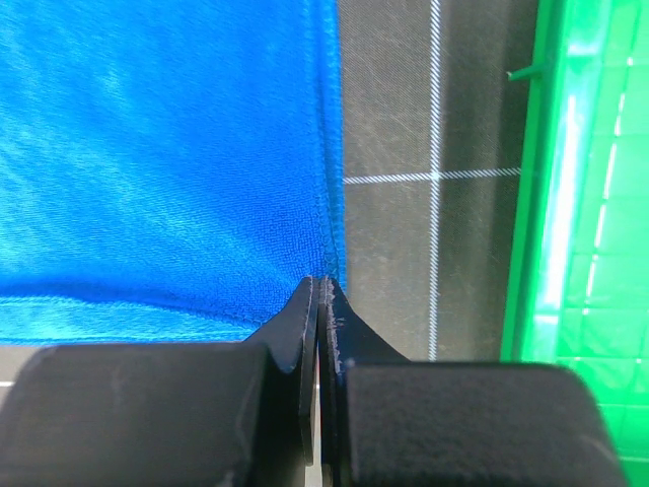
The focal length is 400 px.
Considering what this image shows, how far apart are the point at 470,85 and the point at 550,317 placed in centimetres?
9.6

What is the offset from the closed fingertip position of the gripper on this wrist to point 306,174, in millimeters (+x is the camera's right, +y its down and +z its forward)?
(-6, -48, 24)

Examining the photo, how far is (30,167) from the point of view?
187mm

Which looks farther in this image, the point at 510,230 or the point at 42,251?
the point at 42,251

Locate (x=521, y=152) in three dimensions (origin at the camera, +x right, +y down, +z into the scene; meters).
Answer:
(0.083, -0.038, 0.166)

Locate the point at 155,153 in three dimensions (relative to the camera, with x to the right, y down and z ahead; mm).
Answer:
(-77, -40, 179)

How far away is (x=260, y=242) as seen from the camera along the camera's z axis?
0.18m

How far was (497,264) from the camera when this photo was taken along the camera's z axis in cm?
18.1

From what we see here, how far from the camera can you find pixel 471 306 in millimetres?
188

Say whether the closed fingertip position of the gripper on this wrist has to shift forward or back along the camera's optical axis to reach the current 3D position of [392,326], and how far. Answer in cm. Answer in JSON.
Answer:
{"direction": "forward", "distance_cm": 4.6}

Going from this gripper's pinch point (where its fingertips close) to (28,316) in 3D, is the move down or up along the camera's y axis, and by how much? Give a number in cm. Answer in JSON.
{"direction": "down", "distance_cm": 2.1}

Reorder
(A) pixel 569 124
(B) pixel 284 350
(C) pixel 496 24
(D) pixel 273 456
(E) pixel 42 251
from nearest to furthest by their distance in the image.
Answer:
(D) pixel 273 456 < (B) pixel 284 350 < (A) pixel 569 124 < (C) pixel 496 24 < (E) pixel 42 251

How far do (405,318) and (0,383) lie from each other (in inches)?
9.47

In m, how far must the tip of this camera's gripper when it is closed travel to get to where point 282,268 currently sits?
0.04

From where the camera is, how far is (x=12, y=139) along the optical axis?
0.605 feet

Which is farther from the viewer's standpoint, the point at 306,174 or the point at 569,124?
the point at 306,174

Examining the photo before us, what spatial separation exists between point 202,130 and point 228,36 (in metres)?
0.04

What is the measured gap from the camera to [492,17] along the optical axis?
15.4 centimetres

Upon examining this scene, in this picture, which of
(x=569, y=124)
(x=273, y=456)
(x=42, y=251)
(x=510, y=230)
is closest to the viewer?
(x=273, y=456)

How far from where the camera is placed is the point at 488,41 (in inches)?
6.15

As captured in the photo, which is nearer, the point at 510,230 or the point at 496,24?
the point at 496,24

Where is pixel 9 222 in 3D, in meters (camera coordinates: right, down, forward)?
(-0.157, -0.010, 0.195)

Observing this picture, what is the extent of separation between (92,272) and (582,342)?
241 mm

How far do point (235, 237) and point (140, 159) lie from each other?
0.183 feet

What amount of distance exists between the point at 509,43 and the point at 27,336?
0.27 m

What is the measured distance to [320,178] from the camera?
0.17 metres

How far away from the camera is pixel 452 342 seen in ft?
0.64
